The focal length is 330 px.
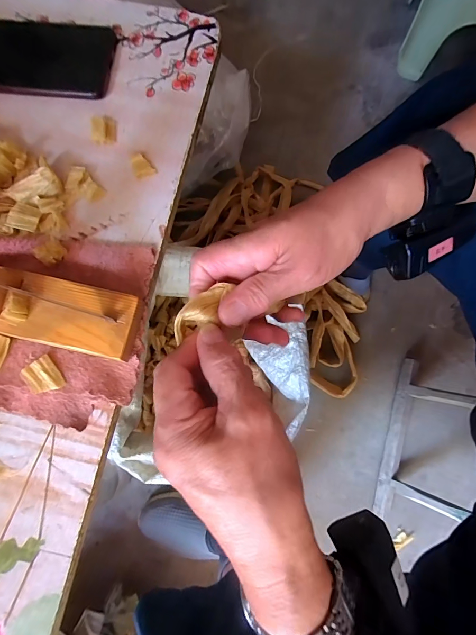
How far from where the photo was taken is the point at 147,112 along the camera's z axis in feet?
0.974

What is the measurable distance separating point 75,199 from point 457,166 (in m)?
0.281

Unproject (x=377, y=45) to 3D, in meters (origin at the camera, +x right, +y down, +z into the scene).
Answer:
(0.371, -0.725, 0.890)

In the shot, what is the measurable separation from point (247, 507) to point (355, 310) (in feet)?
2.017

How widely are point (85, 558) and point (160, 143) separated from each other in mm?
717

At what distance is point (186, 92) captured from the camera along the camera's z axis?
0.301 m

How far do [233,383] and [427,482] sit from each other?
2.197 feet

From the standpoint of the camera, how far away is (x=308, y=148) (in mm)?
821

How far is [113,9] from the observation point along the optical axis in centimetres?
31.9

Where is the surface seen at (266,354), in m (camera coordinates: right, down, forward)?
(0.041, 0.053, 0.474)

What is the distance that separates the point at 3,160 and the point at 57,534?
0.907 feet

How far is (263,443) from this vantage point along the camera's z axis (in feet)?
0.557

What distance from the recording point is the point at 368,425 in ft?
2.250

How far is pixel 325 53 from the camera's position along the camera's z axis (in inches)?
34.93

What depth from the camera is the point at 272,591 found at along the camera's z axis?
15.8cm

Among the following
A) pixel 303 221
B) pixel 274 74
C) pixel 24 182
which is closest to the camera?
pixel 303 221

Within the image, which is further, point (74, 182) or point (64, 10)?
point (64, 10)

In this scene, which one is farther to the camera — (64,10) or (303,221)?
(64,10)

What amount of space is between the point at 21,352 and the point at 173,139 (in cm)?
21.2

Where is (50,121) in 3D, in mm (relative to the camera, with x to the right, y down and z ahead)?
(-164, -171, 292)

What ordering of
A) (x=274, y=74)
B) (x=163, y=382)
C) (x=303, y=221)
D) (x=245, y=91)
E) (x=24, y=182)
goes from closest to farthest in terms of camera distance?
(x=163, y=382), (x=303, y=221), (x=24, y=182), (x=245, y=91), (x=274, y=74)

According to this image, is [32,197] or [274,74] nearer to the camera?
[32,197]

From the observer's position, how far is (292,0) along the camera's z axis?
908mm
